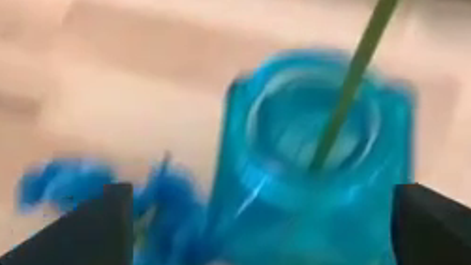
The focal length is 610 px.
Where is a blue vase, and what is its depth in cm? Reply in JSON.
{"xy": [301, 220], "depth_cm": 17.8}
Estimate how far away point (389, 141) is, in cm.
17.0
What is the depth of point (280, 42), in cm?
32.8
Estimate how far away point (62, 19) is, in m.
0.358
